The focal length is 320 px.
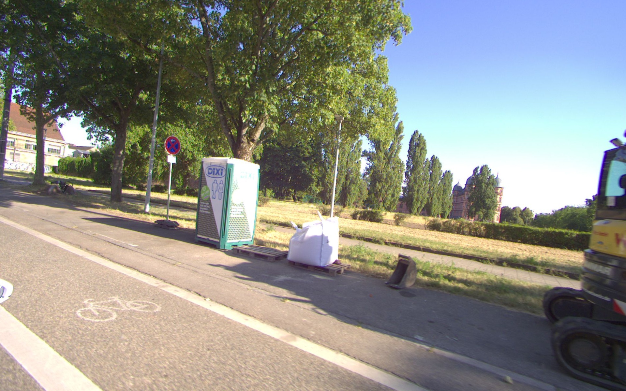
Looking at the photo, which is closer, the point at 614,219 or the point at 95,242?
the point at 614,219

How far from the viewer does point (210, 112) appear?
1106 cm

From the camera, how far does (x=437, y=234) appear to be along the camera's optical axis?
15965mm

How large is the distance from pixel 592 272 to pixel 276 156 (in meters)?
57.4

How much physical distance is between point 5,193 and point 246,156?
1446 centimetres

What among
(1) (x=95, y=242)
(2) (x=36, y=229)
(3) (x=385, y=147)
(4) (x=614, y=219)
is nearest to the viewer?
(4) (x=614, y=219)

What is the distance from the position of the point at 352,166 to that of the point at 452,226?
43.5m

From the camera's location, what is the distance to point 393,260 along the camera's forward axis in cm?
833

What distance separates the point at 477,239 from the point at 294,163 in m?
47.5

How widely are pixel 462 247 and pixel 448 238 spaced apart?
2911 mm

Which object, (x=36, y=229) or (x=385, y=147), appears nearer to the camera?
(x=36, y=229)

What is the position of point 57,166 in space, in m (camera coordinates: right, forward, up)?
(-61.49, 76.89, 8.58)

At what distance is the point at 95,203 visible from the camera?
15.4 meters

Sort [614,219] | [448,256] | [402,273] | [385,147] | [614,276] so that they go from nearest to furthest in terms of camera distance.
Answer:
[614,276] → [614,219] → [402,273] → [448,256] → [385,147]

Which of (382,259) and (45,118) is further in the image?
(45,118)

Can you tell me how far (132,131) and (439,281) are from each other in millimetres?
23137

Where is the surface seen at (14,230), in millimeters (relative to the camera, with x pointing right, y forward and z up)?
(-7465, 8013, -626)

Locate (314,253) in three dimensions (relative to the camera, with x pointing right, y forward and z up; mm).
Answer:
(9, 6831, -1017)

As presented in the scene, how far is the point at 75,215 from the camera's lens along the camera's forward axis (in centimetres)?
1158

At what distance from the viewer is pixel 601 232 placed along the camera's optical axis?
4072mm

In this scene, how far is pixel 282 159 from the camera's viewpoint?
59.5m

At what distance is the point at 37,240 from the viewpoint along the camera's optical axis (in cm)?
721

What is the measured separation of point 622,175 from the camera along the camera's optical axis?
14.1 feet
